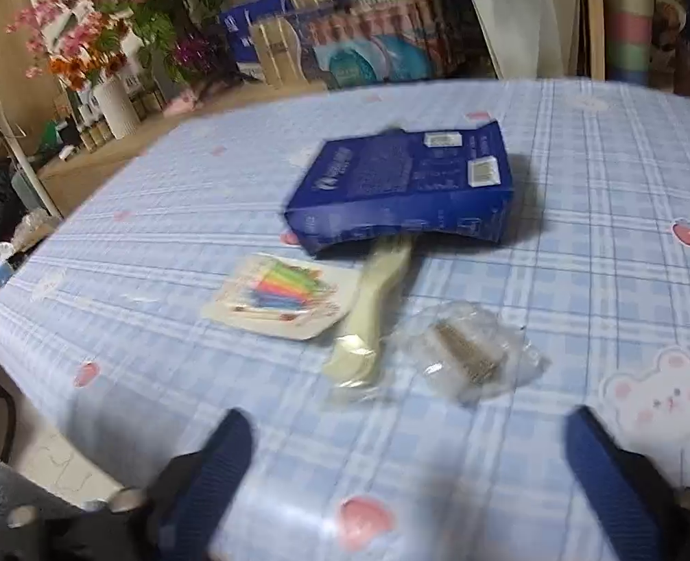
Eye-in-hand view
<question>Say the depth of the pale spoon at (369, 306). Answer in a sentence.</question>
<answer>That's 23.5 centimeters.</answer>
<question>delta depth the blue box at (403, 190) vs the spot at pixel (547, 425)? Tell me briefly.</question>
<answer>9.8 centimeters.</answer>
<question>Out of the candle card at (280, 296) and the spot at pixel (643, 320), which is closer in? Answer in a sentence.</question>
<answer>The closer one is the spot at pixel (643, 320).</answer>
